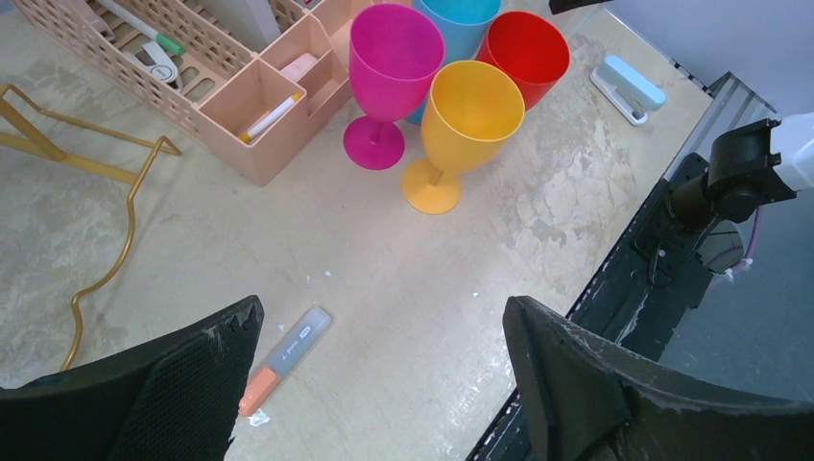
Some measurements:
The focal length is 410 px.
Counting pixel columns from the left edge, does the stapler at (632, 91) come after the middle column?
Yes.
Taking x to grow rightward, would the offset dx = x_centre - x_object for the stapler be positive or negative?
Negative.
